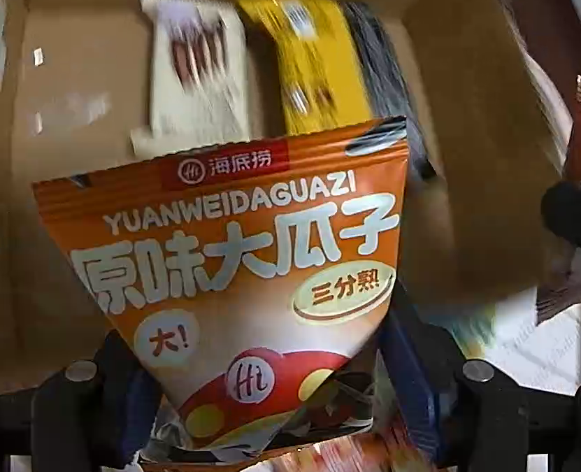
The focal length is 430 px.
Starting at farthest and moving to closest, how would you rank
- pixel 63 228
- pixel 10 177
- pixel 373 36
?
pixel 373 36, pixel 10 177, pixel 63 228

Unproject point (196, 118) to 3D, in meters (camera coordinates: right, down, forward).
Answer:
(-0.058, -0.072, 0.255)

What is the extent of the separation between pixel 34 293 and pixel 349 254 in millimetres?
233

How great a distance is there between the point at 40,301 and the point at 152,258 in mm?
213

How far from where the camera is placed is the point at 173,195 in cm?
7.1

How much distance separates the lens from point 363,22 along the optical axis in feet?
0.975

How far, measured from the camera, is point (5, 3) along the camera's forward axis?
20.3 cm

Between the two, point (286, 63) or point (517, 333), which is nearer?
point (286, 63)

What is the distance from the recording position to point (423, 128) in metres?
0.338

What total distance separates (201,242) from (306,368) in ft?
0.127

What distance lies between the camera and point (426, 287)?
320 mm

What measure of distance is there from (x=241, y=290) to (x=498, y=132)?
268 mm

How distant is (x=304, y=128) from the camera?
0.867 feet

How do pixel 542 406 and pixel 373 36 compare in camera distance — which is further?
pixel 373 36

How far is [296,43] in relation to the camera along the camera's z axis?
0.272 metres

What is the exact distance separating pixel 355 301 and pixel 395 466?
0.311m

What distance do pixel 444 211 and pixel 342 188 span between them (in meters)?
0.280

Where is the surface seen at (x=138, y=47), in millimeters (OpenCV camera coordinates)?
(-109, -132, 271)

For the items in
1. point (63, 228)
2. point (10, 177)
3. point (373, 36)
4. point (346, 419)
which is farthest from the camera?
point (373, 36)

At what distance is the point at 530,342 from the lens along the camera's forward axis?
0.361m

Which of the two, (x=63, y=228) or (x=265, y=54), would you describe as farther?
(x=265, y=54)

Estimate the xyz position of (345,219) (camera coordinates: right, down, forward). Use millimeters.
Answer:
(10, -3, 82)

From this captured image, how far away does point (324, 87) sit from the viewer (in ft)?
0.900
